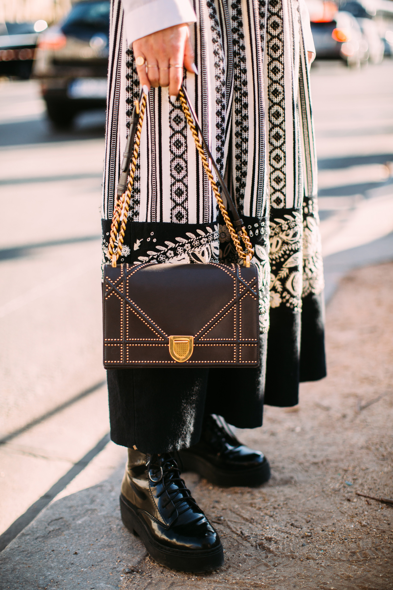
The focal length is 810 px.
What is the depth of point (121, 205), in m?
1.263
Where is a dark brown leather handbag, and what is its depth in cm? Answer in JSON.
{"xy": [178, 291], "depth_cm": 124.2}
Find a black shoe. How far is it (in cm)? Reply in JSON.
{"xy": [167, 515], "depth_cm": 133.8}
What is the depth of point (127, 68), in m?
1.272
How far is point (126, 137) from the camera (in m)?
1.279
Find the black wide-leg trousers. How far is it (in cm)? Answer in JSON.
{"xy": [180, 404], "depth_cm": 133.6}
